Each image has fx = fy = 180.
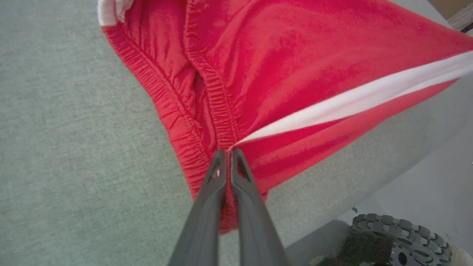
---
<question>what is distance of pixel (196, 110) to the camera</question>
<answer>5.3 inches.</answer>
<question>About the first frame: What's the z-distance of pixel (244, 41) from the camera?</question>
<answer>6.3 inches.</answer>
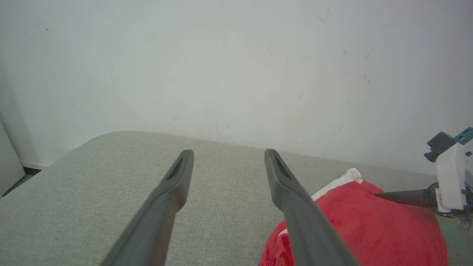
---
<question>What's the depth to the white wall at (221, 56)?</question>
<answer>19.8 inches.</answer>
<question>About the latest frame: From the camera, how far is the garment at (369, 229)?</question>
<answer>9.1 inches.</answer>
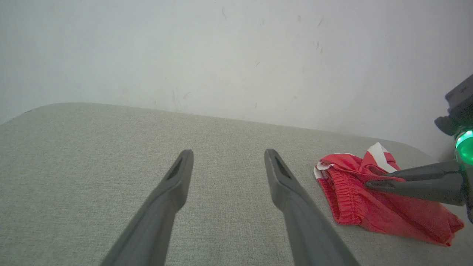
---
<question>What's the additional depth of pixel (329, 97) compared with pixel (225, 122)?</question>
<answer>7.5 inches.</answer>
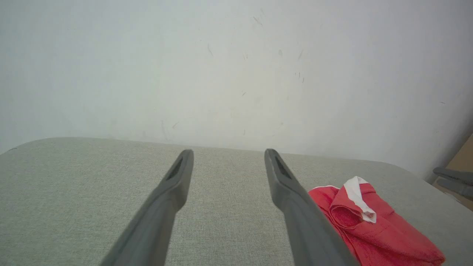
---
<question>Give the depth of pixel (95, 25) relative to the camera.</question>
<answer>16.8 inches.</answer>
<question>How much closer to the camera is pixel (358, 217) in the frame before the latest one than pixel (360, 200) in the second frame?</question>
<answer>2.6 inches.</answer>
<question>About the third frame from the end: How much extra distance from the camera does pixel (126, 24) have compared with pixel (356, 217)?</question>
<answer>9.1 inches.</answer>
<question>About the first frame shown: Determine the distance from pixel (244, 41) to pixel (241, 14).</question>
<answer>1.0 inches.</answer>
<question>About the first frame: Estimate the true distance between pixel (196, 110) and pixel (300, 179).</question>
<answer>4.3 inches.</answer>
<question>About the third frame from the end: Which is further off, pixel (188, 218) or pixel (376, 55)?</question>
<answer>Pixel (376, 55).</answer>
